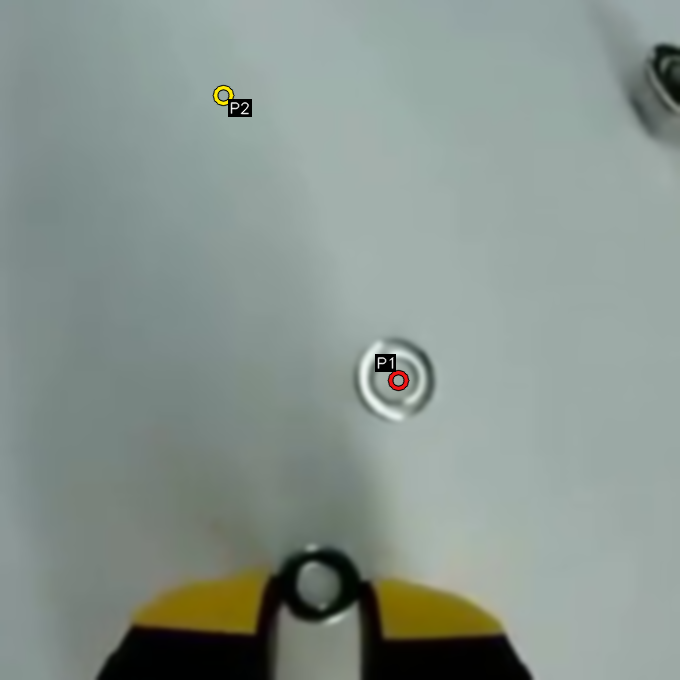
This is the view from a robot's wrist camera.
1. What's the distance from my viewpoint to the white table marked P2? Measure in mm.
150 millimetres
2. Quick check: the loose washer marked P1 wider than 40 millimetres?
no
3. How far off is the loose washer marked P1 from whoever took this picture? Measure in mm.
131 millimetres
